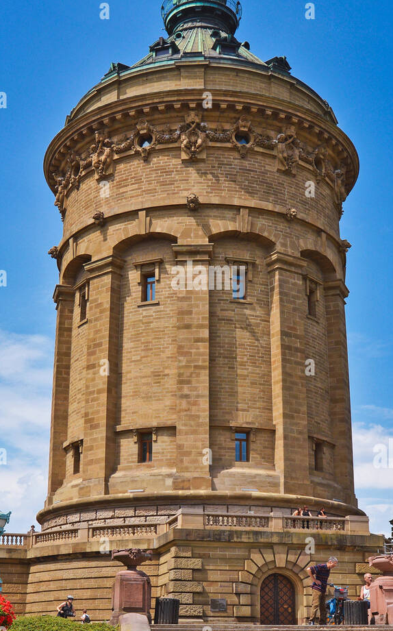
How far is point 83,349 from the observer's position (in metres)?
40.2

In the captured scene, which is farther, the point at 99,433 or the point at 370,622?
the point at 99,433

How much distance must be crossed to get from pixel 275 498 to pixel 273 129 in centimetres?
1718

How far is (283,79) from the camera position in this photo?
42.2 meters

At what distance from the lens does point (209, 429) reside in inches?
1406

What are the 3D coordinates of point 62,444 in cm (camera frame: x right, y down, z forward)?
(-641, 617, 4144)

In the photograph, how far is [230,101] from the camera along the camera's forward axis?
39370 mm

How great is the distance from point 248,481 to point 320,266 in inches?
486

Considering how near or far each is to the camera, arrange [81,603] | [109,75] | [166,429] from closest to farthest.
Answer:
[81,603], [166,429], [109,75]

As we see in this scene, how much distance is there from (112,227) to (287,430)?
12.4 meters

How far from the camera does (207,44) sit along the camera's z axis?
47388 mm

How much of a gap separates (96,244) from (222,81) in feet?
31.8

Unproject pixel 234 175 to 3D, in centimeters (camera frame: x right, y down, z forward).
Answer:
(173, -639, 3920)

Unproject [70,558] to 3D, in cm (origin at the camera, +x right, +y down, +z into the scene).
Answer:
(-465, 892, 3186)

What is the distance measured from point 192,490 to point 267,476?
343cm

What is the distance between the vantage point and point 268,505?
34.8 m

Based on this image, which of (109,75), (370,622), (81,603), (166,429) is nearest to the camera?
(370,622)

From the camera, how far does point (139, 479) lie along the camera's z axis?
117 ft

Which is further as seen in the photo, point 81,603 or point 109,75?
point 109,75

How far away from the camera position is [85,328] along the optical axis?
131 feet

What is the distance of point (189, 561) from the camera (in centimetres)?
2694

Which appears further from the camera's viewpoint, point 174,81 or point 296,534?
point 174,81

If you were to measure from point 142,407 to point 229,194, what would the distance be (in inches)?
404
